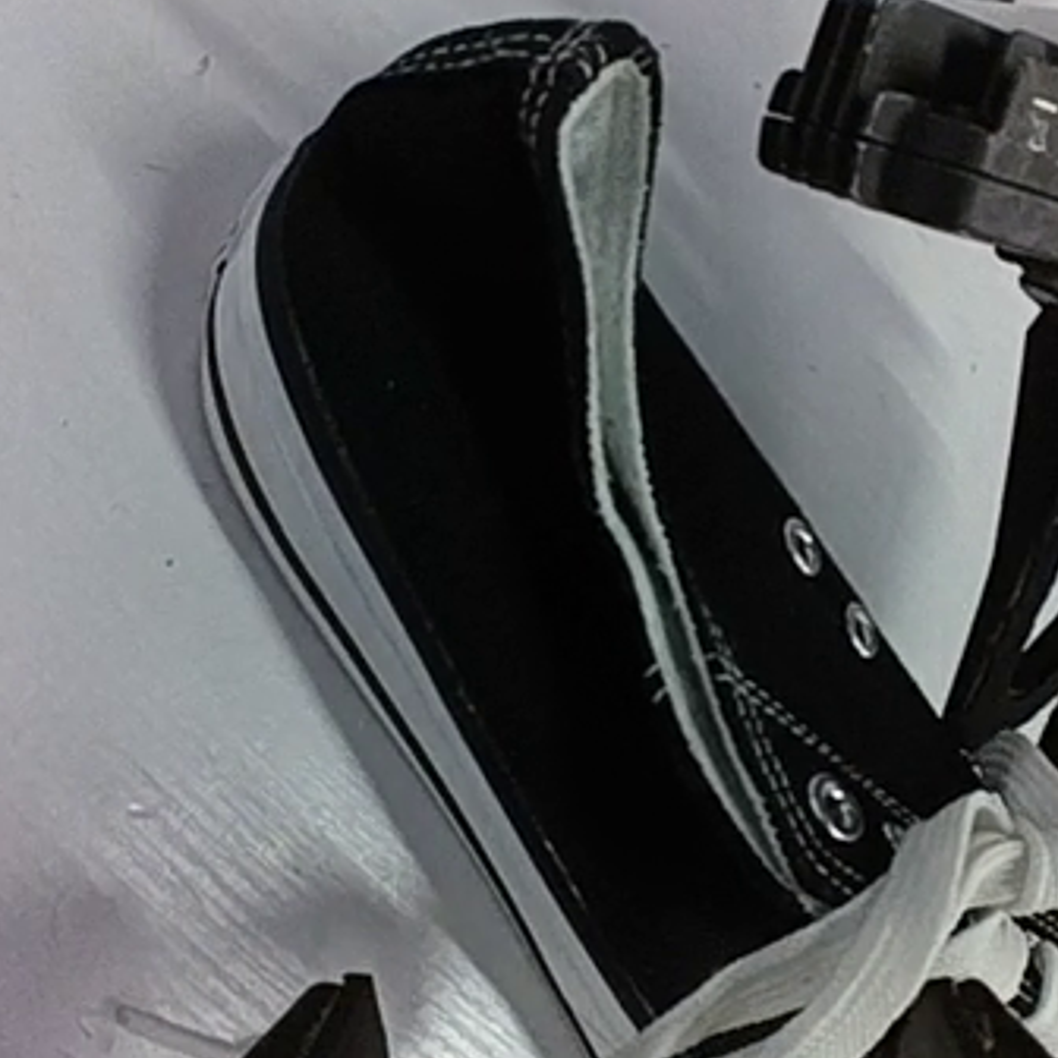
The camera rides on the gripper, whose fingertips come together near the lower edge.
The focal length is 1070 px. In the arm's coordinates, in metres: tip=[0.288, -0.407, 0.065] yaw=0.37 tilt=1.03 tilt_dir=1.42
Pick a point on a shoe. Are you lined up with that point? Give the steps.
Shoe: at (738, 842)
Where the gripper would land if it went straight down: (397, 982)
Offset right in the picture ≈ 0.026 m
Offset up in the picture ≈ 0.020 m
Picture right, in the arm's axes = (cos(yaw), sin(yaw)) = (cos(0.37), sin(0.37)) = (0.932, 0.362)
Picture up, in the arm's axes = (-sin(yaw), cos(yaw)) = (-0.362, 0.932)
Move = offset right × picture right + offset up × picture up = 0.026 × (0.932, 0.362) + 0.020 × (-0.362, 0.932) = (0.017, 0.028) m
Goal = tip + move = (0.288, -0.407) + (0.017, 0.028) = (0.305, -0.379) m
Distance to move = √(0.017² + 0.028²) = 0.033 m
Lined up (within 0.02 m)? 0.033 ≥ 0.02, so no
